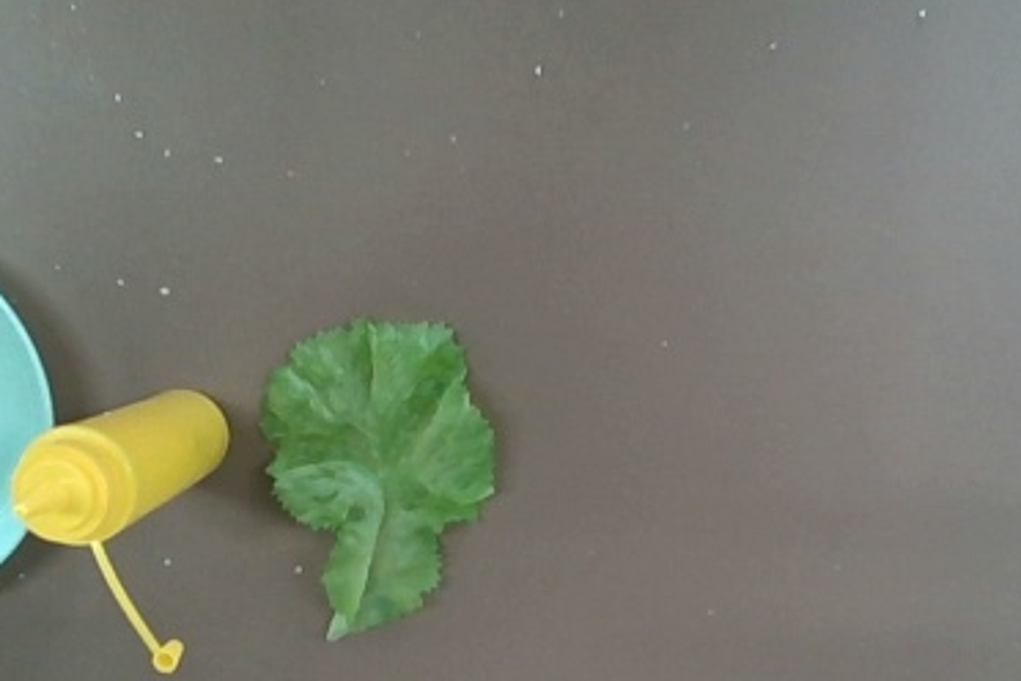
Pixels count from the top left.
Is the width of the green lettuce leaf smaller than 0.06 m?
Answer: No
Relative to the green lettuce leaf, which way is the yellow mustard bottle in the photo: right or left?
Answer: Left
